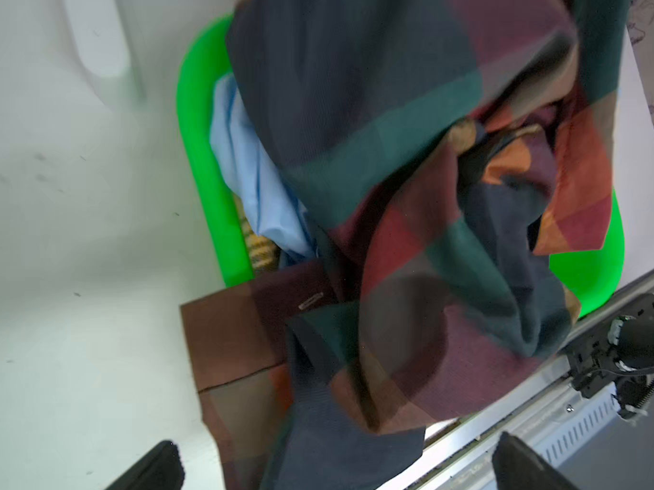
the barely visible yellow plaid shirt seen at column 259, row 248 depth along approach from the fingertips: 11.3 cm
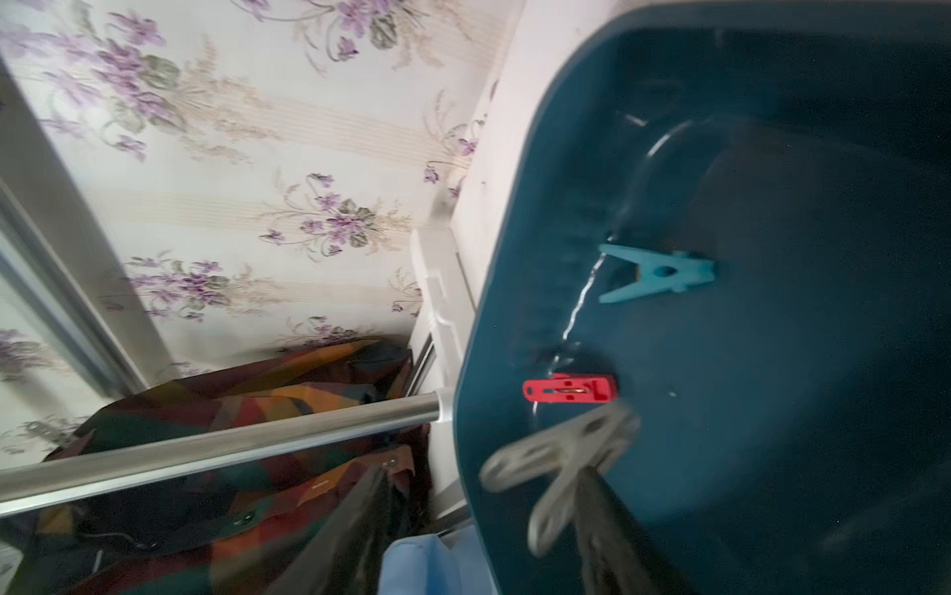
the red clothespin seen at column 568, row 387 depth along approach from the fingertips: 9.1 cm
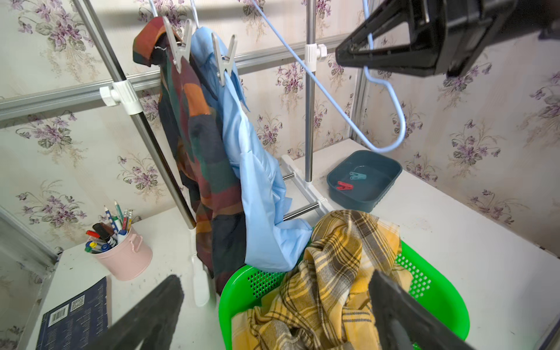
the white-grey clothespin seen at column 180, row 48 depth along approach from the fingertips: 20.7 cm
